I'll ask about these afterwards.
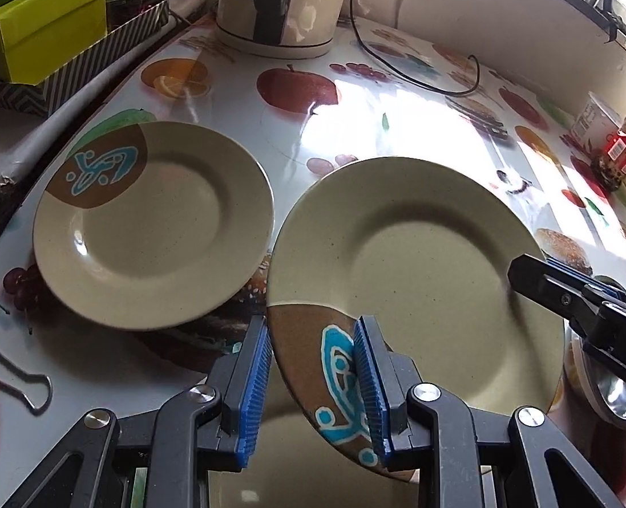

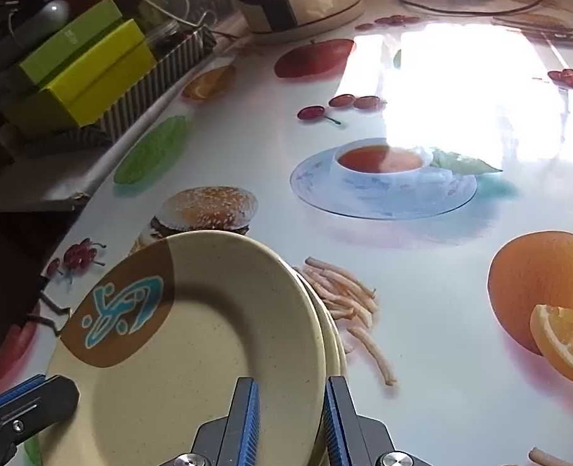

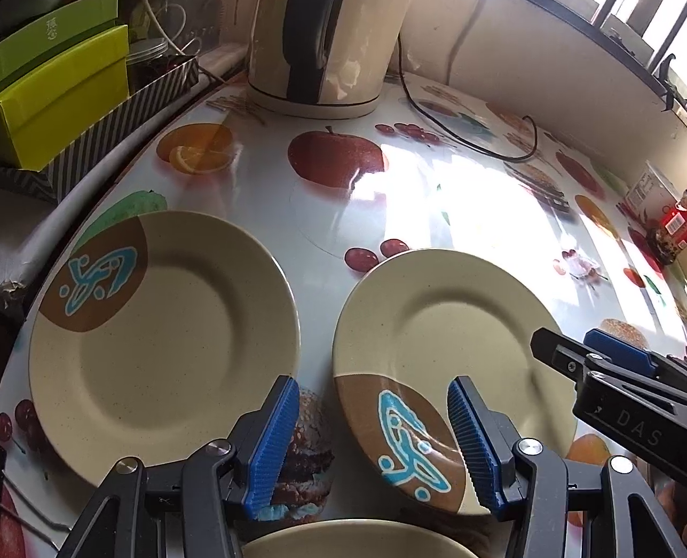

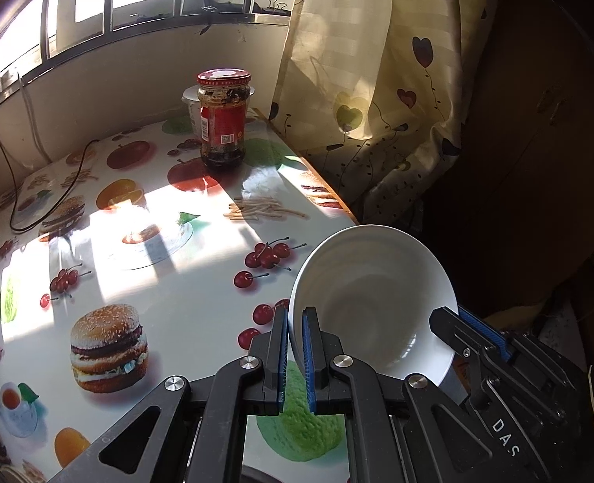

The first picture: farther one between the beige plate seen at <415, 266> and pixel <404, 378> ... The beige plate seen at <415, 266>
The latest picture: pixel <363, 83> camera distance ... 33.0 centimetres
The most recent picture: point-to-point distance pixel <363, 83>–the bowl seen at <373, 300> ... 35.5 centimetres
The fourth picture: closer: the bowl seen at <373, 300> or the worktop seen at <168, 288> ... The bowl
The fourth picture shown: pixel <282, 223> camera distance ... 27.3 centimetres
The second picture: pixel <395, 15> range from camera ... 36.7 centimetres
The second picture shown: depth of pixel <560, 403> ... 10.7 centimetres
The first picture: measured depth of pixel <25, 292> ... 15.4 centimetres
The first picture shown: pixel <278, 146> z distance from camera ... 25.6 centimetres
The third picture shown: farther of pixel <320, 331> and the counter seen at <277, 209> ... The counter seen at <277, 209>
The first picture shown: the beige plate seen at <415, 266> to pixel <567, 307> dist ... 7.1 centimetres
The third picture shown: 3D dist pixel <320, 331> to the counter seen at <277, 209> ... 8.9 centimetres
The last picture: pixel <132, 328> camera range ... 16.9 centimetres
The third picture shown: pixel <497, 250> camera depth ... 22.8 centimetres
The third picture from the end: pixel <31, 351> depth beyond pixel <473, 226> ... 6.7 centimetres
